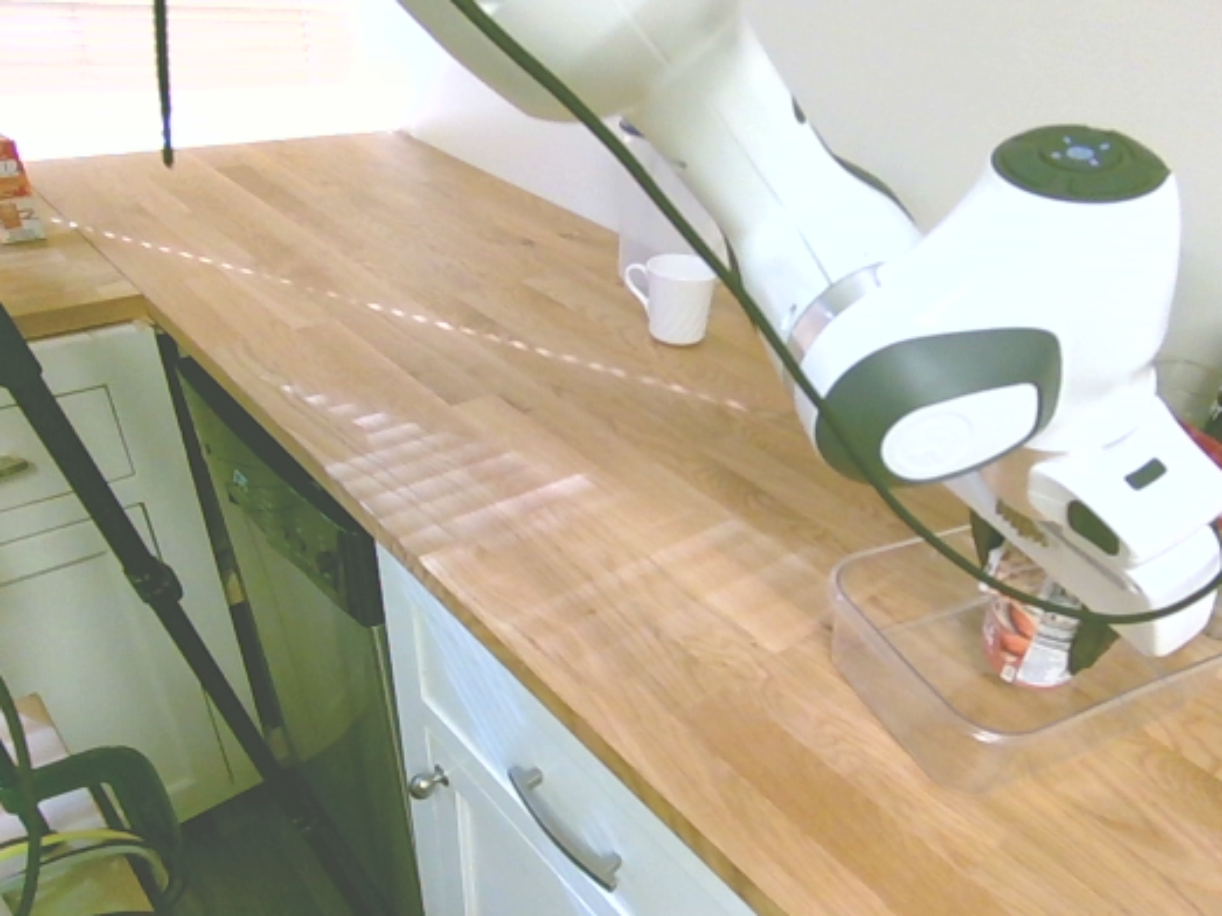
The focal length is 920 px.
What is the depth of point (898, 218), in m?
0.45
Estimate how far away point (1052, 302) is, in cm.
37.9
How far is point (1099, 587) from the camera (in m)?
0.50
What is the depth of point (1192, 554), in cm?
45.1
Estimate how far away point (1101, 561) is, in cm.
49.3
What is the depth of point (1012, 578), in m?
0.64
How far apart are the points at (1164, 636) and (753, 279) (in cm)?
27.8
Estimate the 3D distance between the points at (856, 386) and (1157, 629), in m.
0.22
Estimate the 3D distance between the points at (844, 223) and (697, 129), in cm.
8.5
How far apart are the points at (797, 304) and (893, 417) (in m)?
0.08
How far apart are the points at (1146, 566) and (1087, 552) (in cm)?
5.2
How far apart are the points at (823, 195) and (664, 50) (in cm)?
19.3
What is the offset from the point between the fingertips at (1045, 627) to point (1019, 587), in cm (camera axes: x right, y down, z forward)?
-1.0, -2.7, 2.0
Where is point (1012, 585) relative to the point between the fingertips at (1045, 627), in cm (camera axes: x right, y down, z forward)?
-1.8, -2.8, 1.3
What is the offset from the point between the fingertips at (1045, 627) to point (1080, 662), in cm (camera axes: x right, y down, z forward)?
0.4, 1.9, -4.5
